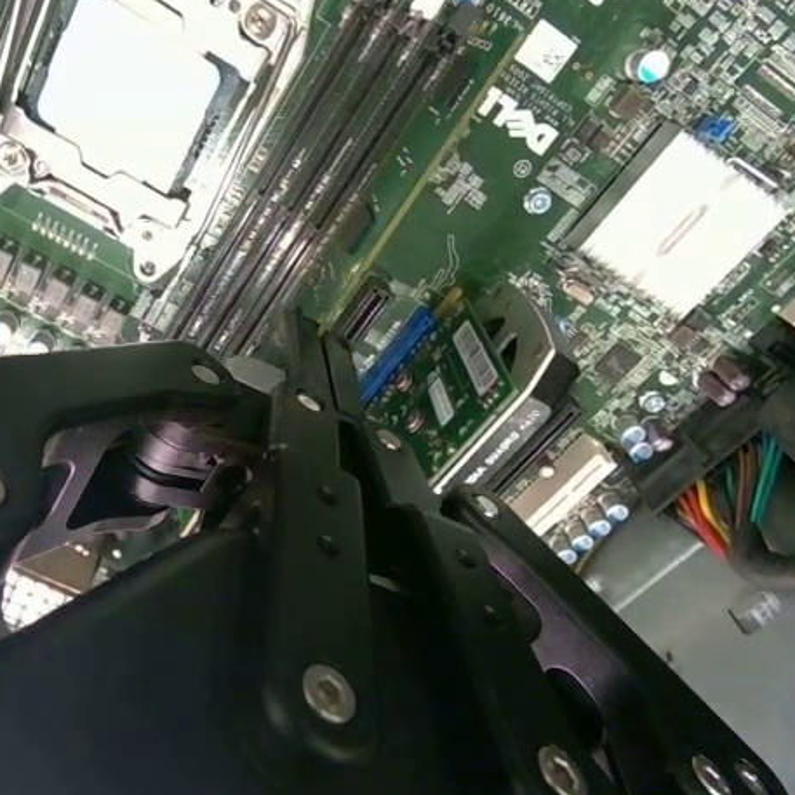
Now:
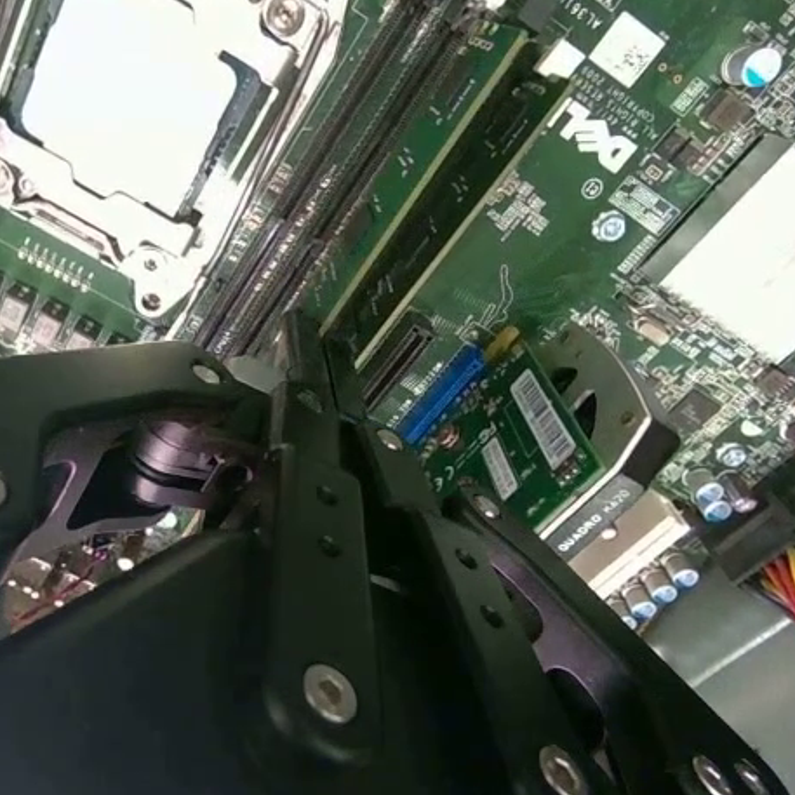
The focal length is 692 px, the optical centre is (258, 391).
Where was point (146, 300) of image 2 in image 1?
[143, 266]
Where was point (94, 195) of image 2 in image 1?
[99, 175]
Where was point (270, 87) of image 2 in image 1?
[248, 82]
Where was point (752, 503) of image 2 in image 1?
[668, 443]
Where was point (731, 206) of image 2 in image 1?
[634, 181]
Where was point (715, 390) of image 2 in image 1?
[636, 344]
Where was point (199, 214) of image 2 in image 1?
[188, 191]
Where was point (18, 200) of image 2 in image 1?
[33, 180]
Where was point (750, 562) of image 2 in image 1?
[667, 493]
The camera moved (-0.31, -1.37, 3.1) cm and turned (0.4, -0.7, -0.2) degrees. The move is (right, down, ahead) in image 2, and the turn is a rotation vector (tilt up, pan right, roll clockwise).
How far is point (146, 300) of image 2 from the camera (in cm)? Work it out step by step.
Same point in image 1: (143, 266)
Lens distortion: small
Corrected for the turn = (143, 266) rotated by (-0.4, 0.7, 0.2) degrees = (152, 271)
Shift in y = 271 - 300 = -29 px
Pixels from centre = 271 - 391 = -120 px
Depth = (focal length × move down - pixels from centre × move ahead) / shift = (692 × (-1.37) - (-120) × 3.1) / (-29) = (-948.04 - (-372)) / (-29) = -576.04 / (-29) = 19.9 cm
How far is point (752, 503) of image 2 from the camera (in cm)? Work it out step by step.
Same point in image 1: (668, 443)
Lens distortion: small
Corrected for the turn = (668, 443) rotated by (-0.4, 0.7, 0.2) degrees = (680, 450)
Shift in x = 680 - 752 = -72 px
Pixels from centre = 680 - 258 = 422 px
Depth = (focal length × move right - pixels from centre × move ahead) / shift = (692 × (-0.31) - 422 × 3.1) / (-72) = (-214.52 - 1308.2) / (-72) = -1522.72 / (-72) = 21.1 cm
